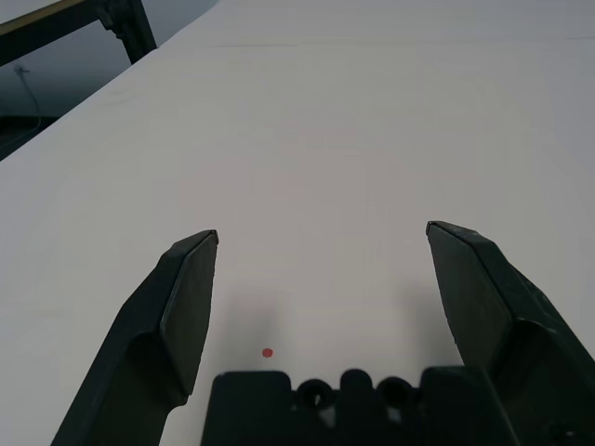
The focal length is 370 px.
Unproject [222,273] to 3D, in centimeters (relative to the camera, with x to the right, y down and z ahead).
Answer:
(-3.8, 2.5, 18.7)

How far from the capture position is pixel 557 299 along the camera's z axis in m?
0.162

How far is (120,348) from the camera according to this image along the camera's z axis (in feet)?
0.242

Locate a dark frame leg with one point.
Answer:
[130, 23]

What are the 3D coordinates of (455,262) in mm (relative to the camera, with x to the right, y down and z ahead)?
(43, 11, 101)

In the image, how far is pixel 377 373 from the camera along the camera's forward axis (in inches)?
5.66

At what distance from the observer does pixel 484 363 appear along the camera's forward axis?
0.085 metres

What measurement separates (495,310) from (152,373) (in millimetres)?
78

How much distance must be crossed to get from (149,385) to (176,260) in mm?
30

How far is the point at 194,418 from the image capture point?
0.419ft

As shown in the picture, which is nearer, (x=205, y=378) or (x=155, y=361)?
(x=155, y=361)

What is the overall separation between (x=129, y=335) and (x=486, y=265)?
8.3cm

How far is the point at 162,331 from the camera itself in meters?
0.080

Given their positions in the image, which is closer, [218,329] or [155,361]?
[155,361]

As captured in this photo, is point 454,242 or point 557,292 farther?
point 557,292

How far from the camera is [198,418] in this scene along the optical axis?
0.418 ft

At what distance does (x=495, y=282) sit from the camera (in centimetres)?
8.4

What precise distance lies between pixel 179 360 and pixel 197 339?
0.042 feet
